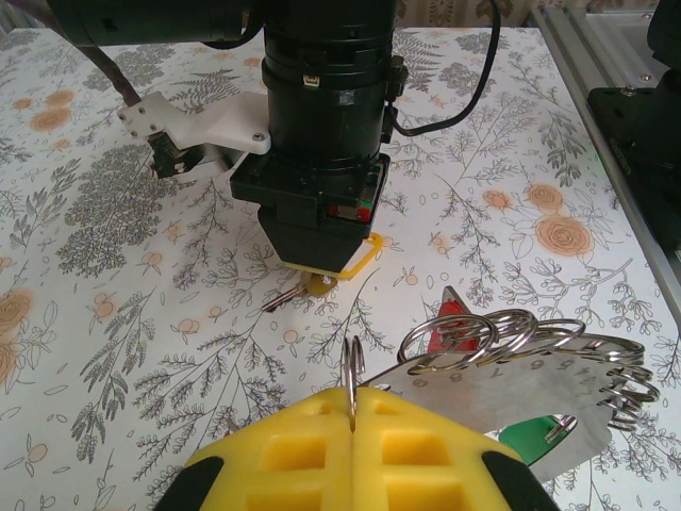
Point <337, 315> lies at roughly 26.9 cm from the camera.
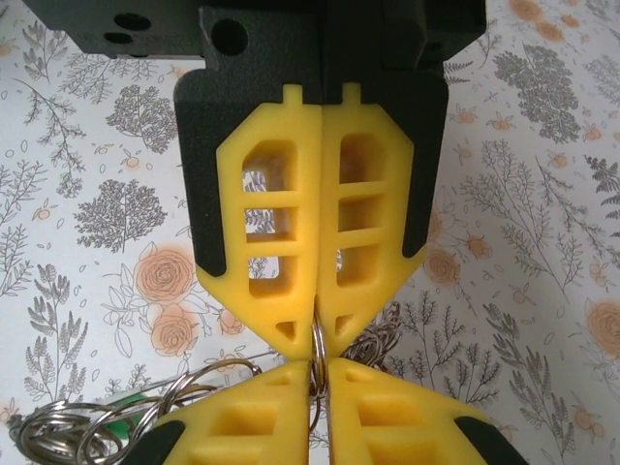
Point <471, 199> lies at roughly 32.1 cm from the camera.
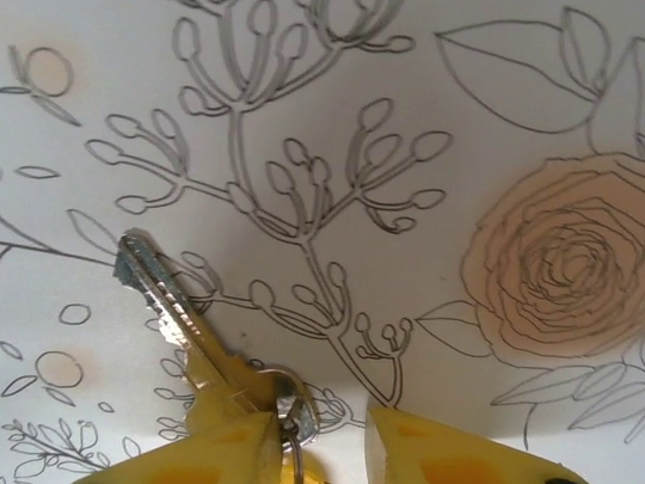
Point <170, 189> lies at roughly 7.5 cm from the camera.
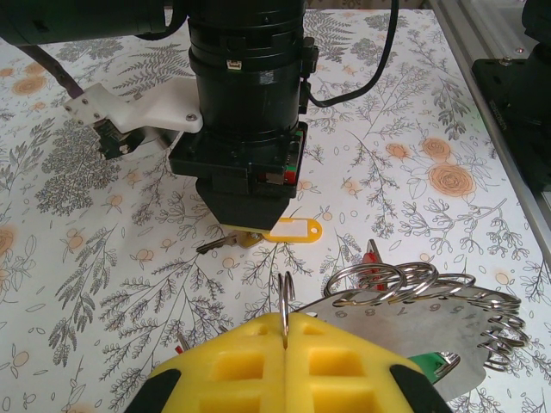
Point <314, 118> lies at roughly 35.9 cm from the camera.
